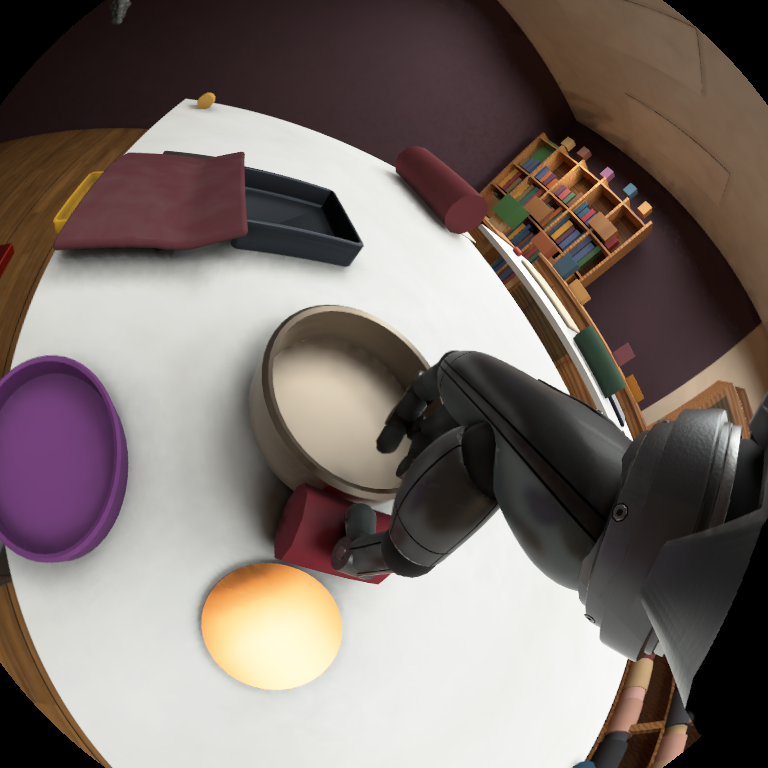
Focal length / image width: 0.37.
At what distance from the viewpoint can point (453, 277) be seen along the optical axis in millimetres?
641

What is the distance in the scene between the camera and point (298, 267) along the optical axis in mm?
334

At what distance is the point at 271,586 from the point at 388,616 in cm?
10.3

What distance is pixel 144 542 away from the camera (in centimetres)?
11.7

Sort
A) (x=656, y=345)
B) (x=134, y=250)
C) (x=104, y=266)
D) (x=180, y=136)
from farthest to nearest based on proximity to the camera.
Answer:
(x=656, y=345) > (x=180, y=136) > (x=134, y=250) > (x=104, y=266)

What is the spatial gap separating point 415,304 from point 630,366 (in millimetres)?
3959

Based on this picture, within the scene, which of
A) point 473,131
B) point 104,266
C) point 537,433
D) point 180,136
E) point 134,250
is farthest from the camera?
point 473,131

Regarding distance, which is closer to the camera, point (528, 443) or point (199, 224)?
point (528, 443)

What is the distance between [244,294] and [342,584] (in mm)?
284

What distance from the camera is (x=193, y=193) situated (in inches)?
9.42

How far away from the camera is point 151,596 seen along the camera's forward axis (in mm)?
100

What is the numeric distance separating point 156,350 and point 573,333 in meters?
2.141

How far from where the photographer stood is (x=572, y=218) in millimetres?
2829

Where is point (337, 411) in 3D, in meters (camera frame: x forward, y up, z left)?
(0.253, -0.025, 0.042)

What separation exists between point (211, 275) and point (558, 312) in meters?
1.934

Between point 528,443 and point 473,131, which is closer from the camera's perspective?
point 528,443

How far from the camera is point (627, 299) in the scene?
8.917 feet

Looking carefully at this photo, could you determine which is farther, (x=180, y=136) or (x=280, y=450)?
(x=180, y=136)

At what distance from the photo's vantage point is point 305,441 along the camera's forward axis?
22.0cm

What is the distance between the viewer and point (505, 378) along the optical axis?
0.094 meters

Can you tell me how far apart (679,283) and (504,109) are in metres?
3.302

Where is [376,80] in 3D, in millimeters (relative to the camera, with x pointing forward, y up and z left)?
(1837, 3288, 81)

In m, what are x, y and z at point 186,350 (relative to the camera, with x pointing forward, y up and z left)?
(0.200, 0.028, 0.166)
